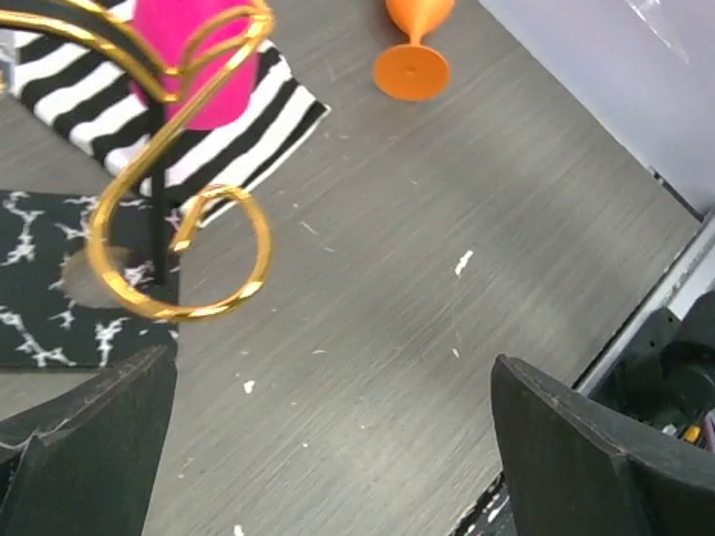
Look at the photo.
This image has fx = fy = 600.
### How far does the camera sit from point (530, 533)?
Somewhere near 12 cm.

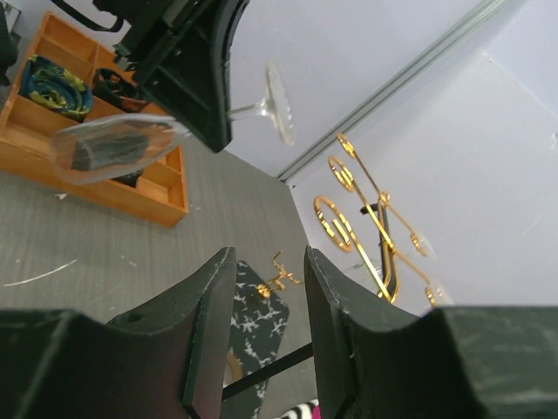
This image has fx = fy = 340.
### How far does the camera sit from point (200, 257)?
Somewhere near 58 cm.

